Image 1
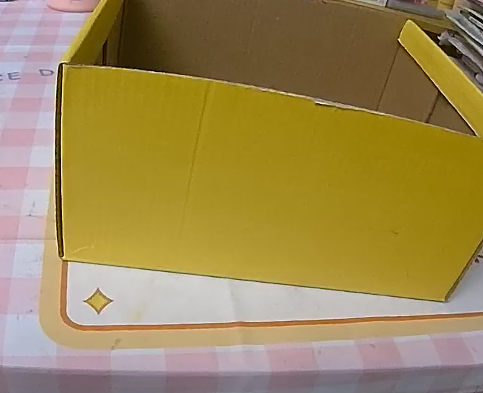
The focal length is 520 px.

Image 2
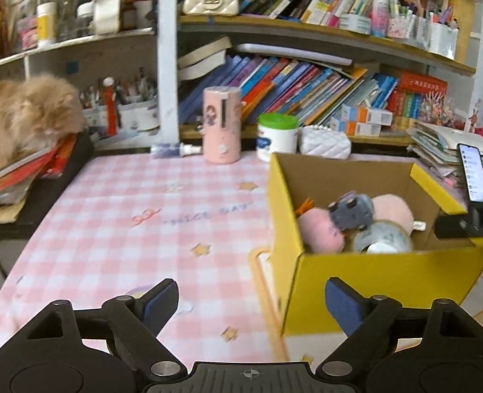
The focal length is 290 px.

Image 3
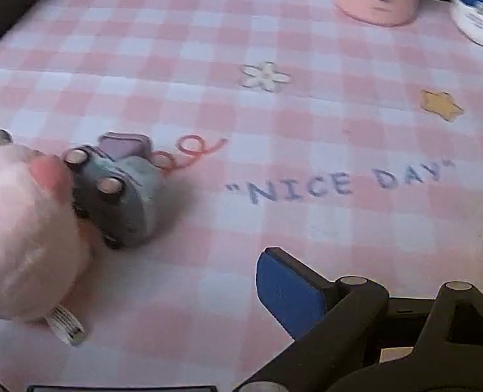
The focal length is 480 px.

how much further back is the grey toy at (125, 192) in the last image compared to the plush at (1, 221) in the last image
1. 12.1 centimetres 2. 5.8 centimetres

2

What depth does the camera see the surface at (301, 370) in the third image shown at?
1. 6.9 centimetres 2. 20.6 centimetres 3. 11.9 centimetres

1

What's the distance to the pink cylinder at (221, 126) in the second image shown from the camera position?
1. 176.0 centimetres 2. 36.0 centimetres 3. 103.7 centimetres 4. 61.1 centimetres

4

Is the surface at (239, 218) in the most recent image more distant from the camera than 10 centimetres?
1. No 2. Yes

2

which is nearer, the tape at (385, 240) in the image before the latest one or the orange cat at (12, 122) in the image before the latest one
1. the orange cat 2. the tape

2

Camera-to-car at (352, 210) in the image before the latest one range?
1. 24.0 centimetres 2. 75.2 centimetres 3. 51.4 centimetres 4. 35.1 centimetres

4

